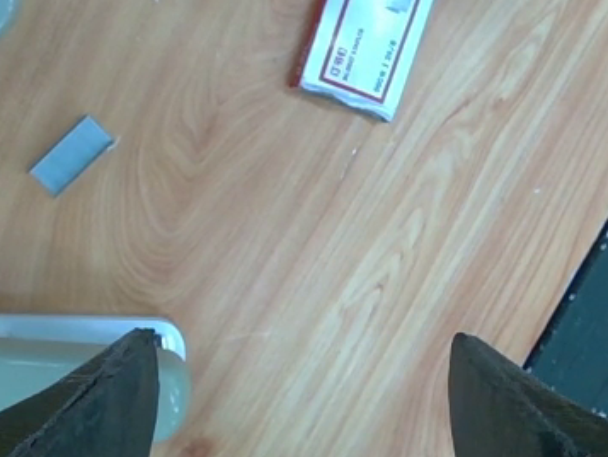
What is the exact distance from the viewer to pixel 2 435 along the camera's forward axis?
8.9 cm

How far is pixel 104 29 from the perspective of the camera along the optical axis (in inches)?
10.10

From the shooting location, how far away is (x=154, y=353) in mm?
142

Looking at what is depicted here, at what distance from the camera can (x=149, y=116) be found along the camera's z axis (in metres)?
0.27

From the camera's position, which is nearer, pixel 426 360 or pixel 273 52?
pixel 273 52

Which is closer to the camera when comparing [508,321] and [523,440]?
[523,440]

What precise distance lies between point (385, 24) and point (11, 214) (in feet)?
0.49

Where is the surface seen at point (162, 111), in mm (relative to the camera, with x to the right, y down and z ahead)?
(-51, -42, 267)

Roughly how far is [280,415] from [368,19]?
0.16m

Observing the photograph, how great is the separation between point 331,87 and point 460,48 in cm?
6.0

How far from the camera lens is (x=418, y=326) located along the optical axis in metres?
0.31

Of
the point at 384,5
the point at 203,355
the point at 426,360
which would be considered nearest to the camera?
the point at 384,5

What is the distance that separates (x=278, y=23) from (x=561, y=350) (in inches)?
7.41

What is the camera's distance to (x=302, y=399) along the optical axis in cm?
30.1

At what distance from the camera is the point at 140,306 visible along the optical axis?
0.28 meters

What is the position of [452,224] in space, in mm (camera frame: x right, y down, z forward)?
(61, -2, 304)

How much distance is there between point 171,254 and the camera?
276 millimetres

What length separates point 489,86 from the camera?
0.30 m

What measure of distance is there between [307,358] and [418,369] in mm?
50

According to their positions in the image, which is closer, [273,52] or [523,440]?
[523,440]

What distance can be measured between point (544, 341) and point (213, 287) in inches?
5.94

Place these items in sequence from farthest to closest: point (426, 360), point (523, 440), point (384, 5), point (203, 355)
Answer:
point (426, 360), point (203, 355), point (384, 5), point (523, 440)

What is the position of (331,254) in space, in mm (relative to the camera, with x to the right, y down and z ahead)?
(11, 11, 293)
